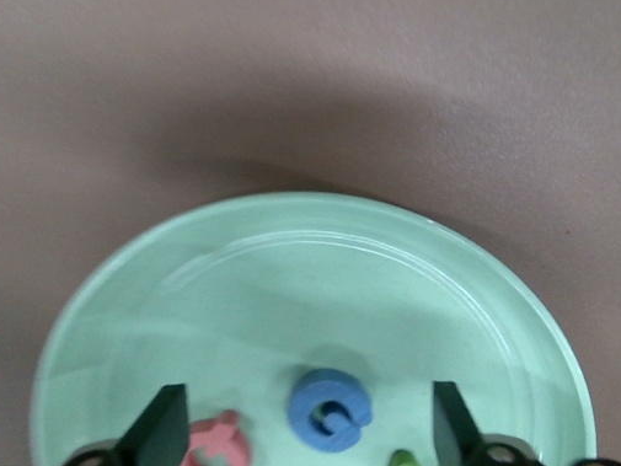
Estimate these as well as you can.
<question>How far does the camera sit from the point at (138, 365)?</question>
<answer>Estimated at 7.4 in.</answer>
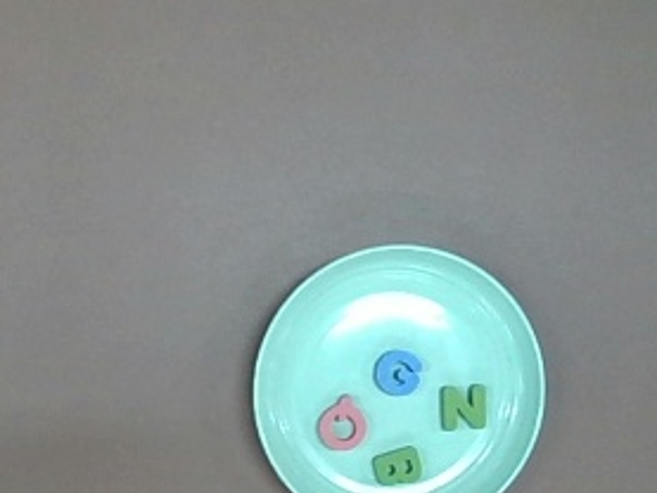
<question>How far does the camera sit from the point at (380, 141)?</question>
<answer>Estimated at 25.8 in.</answer>
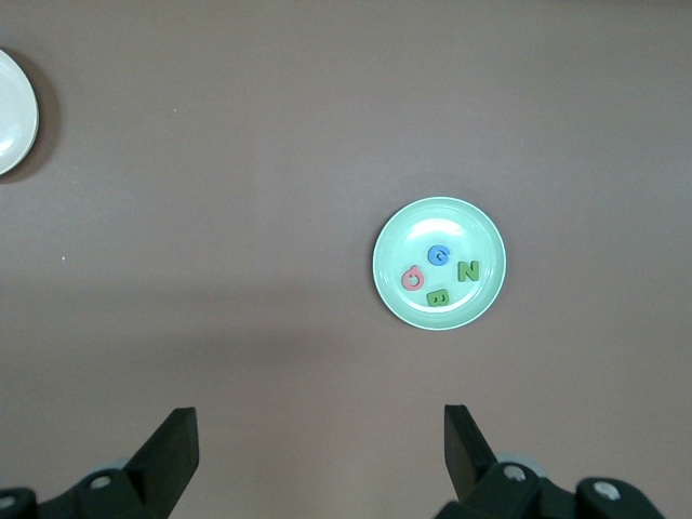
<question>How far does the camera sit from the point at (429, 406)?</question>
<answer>Estimated at 25.8 in.</answer>
